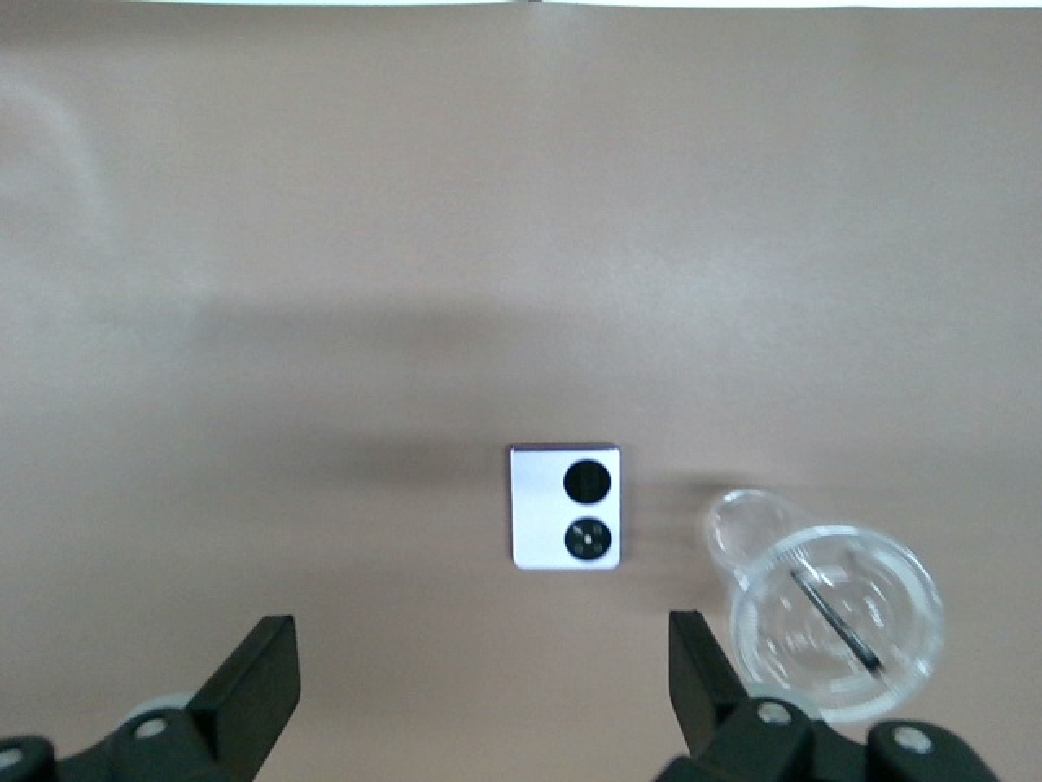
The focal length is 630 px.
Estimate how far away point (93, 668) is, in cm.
47.6
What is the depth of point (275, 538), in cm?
45.7
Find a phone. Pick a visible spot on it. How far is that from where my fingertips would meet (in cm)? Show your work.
Where the fingertips would meet: pixel (483, 623), depth ≈ 16.4 cm
Phone: pixel (565, 507), depth ≈ 43.4 cm
Ahead = object depth - fingertip depth = 43.4 - 16.4 = 27.0 cm
Right of the fingertips ≈ 3.9 cm
Down from the fingertips ≈ 1.8 cm
Total distance = sqrt(ahead^2 + right^2 + down^2) = sqrt(27.0^2 + 3.9^2 + 1.8^2) = 27.3 cm
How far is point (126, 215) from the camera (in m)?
0.437
